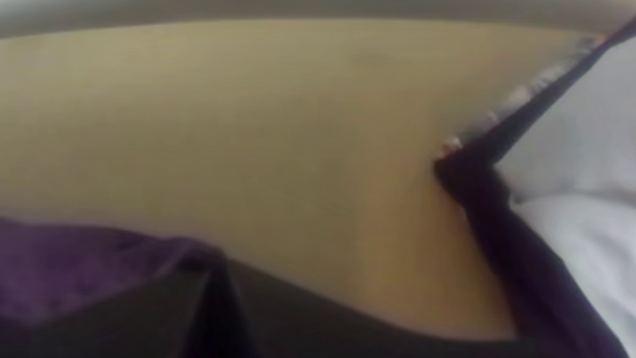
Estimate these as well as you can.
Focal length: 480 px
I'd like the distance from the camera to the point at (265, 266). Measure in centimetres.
26.3
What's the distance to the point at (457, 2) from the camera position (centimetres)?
54.3
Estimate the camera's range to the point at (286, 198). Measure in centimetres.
28.0
